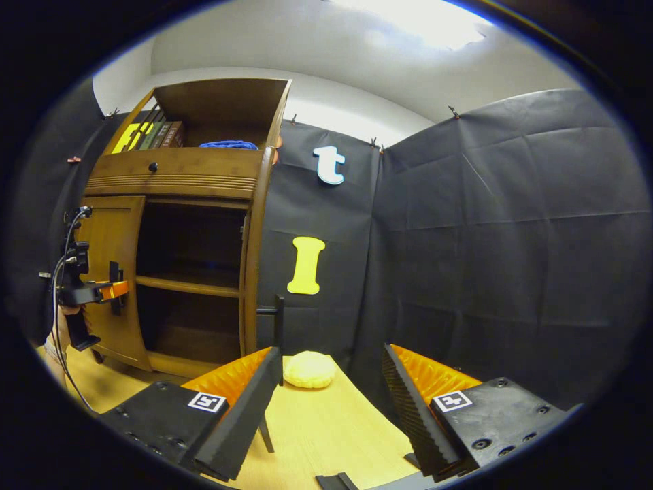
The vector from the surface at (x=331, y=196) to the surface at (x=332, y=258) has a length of 387 mm.
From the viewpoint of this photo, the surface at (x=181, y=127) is 632 mm away.
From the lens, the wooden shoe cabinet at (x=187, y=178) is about 409 mm away.
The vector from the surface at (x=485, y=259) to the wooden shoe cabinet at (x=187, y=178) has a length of 902 mm.
